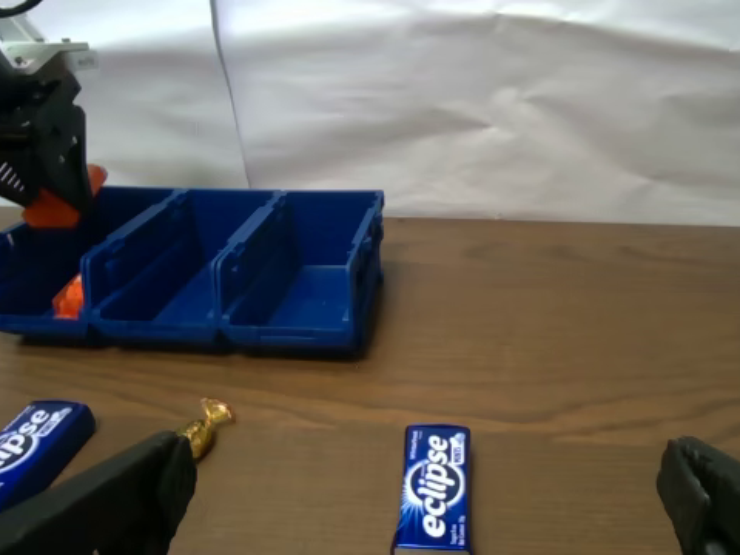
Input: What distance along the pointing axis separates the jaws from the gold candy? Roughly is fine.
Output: 17 centimeters
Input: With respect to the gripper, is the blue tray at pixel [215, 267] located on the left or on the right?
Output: left
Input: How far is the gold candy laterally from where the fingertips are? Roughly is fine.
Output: 14 centimeters left
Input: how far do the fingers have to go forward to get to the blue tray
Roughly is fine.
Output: 25 centimeters
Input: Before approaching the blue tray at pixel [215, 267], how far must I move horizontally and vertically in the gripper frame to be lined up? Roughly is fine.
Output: 16 centimeters left, then 9 centimeters down
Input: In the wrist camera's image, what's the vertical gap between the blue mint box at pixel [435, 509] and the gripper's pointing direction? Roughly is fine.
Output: 14 centimeters down
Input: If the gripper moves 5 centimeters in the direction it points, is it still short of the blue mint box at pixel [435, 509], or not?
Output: yes
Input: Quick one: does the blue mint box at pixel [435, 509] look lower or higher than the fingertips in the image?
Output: lower
